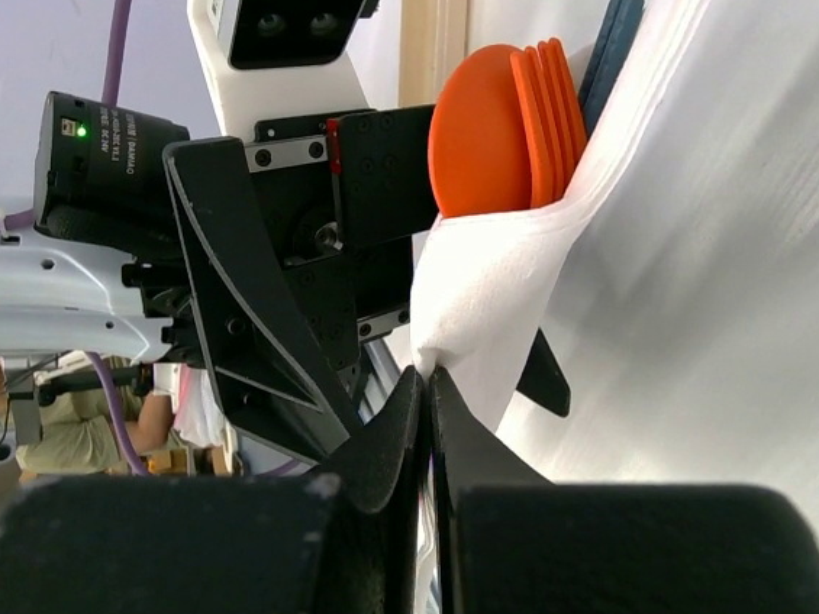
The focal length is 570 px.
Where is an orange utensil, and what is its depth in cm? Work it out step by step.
Pixel: (477, 148)
Edge pixels: (429, 135), (522, 126)
Span in pixels = sqrt((522 - 429)^2 + (135 - 126)^2) = 93 px
Actual span ≈ 1.9 cm
Distance = focal length * actual span / span in pixels = 570 * 1.9 / 93 = 11.6 cm
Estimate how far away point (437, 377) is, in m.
0.134
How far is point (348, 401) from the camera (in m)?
0.167
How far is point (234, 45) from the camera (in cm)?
18.0
